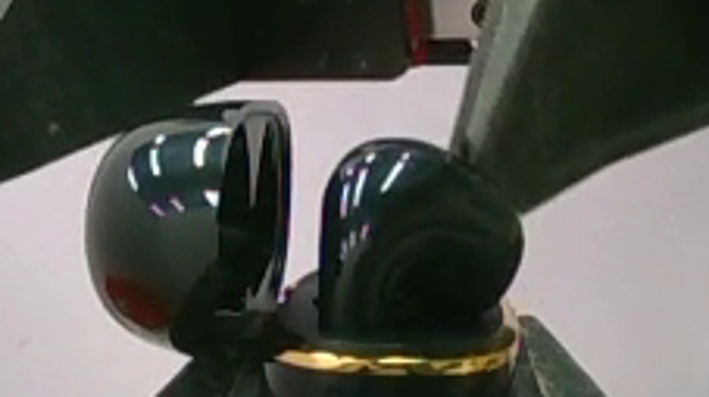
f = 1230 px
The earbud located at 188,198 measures 1.8 cm across.
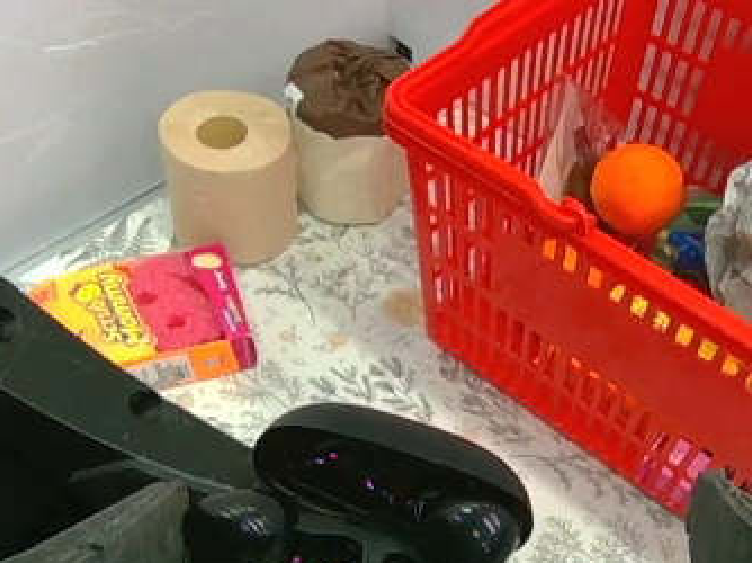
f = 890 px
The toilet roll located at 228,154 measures 10.6 cm across.
